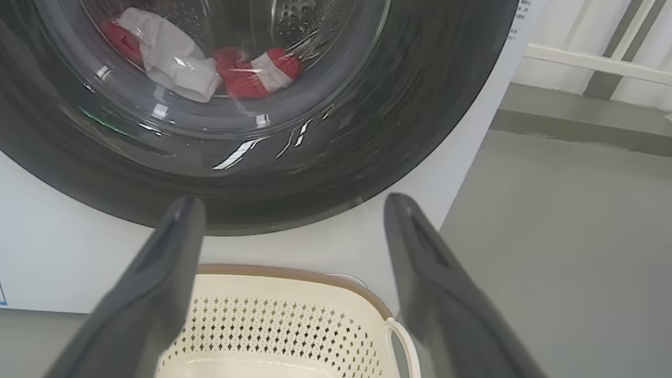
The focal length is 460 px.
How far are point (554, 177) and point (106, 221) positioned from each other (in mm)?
1206

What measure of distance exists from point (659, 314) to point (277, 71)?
0.90 metres

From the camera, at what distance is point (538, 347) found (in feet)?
2.57

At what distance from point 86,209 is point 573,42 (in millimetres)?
1611

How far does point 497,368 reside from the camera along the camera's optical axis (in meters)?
0.07

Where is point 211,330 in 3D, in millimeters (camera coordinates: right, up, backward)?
(-168, -192, -599)

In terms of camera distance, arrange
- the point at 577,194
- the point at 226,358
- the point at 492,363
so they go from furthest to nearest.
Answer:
the point at 577,194
the point at 226,358
the point at 492,363

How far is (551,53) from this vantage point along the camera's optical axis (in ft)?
5.16

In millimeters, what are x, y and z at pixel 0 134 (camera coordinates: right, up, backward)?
(-307, 49, -379)

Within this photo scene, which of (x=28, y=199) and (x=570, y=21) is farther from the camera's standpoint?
(x=570, y=21)

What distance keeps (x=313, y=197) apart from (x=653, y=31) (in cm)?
163.4

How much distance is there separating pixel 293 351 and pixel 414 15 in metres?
0.47

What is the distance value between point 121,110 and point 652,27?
1.75 meters

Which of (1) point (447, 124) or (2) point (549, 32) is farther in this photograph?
(2) point (549, 32)

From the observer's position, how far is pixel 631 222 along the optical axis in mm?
1213

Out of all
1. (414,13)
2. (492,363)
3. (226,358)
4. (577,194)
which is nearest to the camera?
(492,363)

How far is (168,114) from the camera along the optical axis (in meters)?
0.46

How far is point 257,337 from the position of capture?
0.62 metres

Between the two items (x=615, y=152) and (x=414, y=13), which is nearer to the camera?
(x=414, y=13)

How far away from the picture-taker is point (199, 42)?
50.0 cm

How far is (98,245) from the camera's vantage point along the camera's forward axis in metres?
0.52

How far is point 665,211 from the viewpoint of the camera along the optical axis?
1.31 metres

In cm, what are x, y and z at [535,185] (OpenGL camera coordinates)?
(53.1, 0.8, -125.7)
